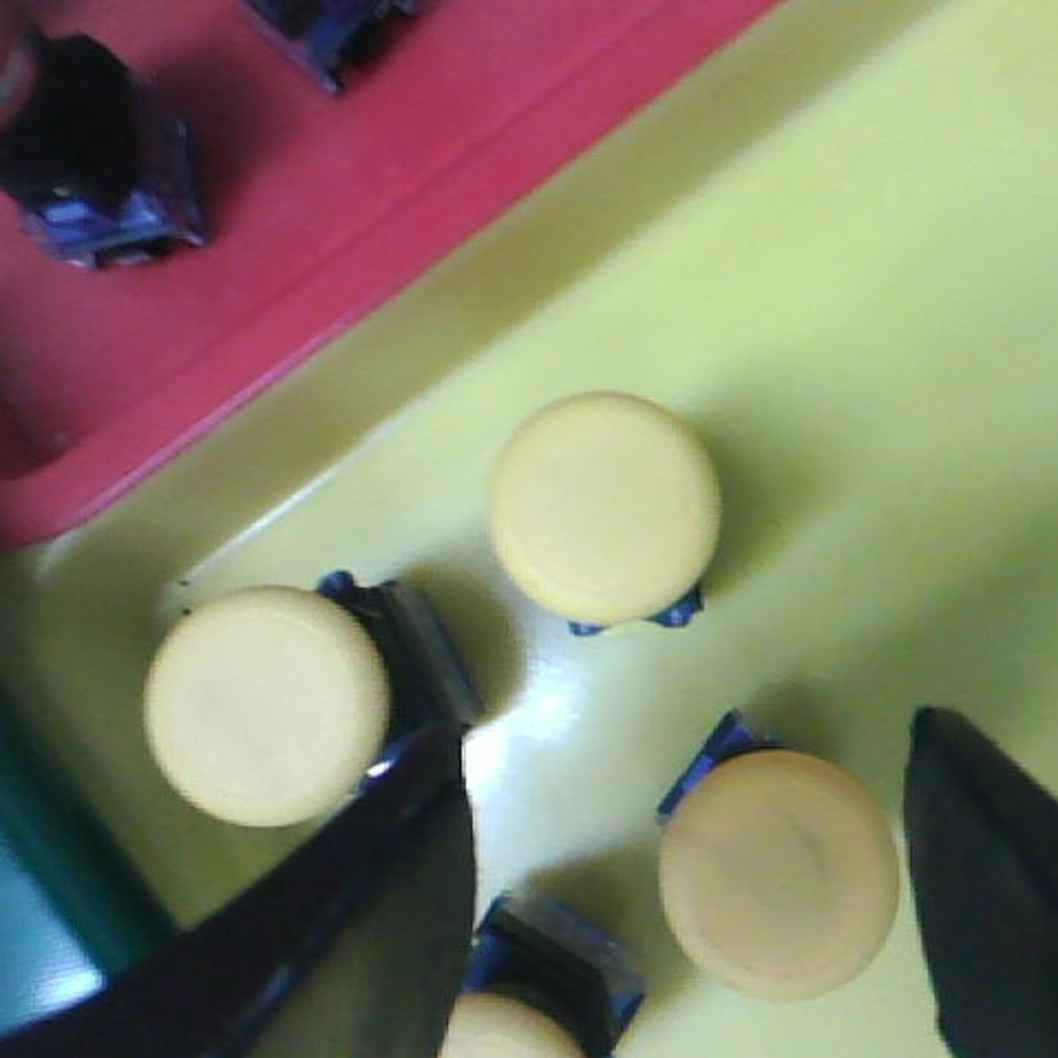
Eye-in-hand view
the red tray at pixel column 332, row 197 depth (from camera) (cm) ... 26
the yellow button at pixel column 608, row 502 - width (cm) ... 4
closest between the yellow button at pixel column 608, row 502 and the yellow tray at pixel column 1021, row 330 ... yellow button
